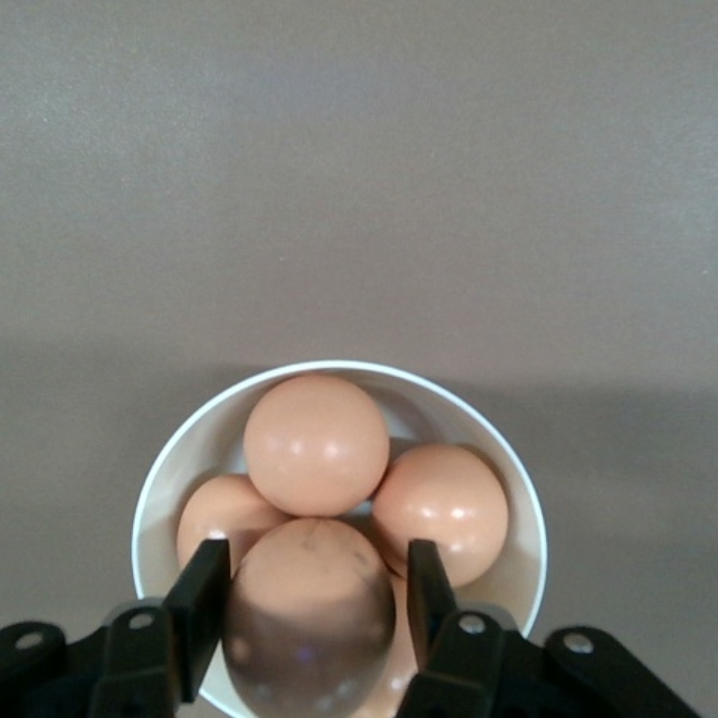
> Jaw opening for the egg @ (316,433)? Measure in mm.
39 millimetres
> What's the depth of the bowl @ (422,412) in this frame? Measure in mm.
192 millimetres
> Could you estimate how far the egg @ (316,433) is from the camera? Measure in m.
0.150 metres
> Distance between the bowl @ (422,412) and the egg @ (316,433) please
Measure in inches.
2.1 inches
